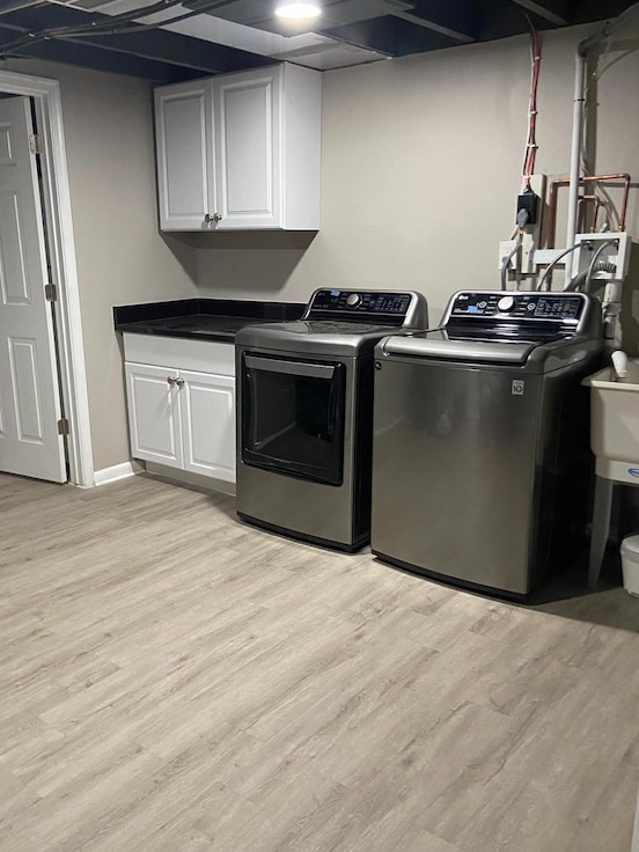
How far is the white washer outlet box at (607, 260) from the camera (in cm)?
295.1
